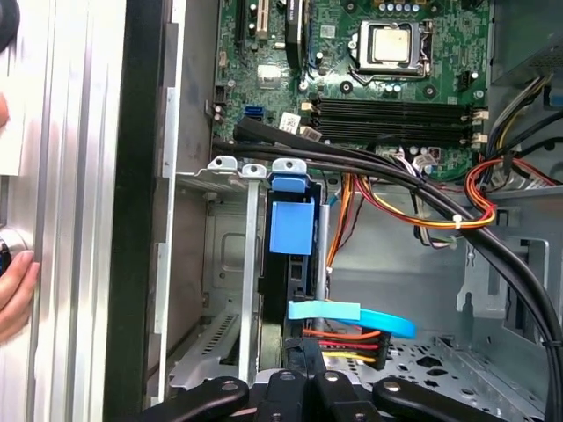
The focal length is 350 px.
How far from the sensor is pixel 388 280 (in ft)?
1.075

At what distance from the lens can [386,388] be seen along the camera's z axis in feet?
0.345

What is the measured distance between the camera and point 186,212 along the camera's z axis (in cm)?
26.6

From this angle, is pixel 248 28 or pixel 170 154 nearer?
pixel 170 154

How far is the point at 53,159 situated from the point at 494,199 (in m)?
0.409

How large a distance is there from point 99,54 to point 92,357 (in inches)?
11.89

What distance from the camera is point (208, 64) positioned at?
0.981ft

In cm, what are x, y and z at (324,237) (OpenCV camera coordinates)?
(2.3, 1.2, 18.7)

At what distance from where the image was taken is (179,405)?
9.3 centimetres

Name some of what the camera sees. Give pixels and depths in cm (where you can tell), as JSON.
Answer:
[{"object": "light blue flat cable", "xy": [352, 313]}, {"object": "metal drive cage", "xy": [224, 265], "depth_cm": 33.0}]

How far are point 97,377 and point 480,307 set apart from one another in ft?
1.170

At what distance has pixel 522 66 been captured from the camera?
28.0cm

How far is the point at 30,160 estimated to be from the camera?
345 mm

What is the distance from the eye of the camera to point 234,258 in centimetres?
33.0

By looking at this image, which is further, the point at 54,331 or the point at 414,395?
the point at 54,331

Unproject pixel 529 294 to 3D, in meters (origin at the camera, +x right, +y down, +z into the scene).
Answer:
(0.146, 0.047, 0.203)

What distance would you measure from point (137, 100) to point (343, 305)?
0.450 feet

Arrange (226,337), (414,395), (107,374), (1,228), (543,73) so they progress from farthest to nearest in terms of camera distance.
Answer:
(1,228)
(543,73)
(226,337)
(107,374)
(414,395)
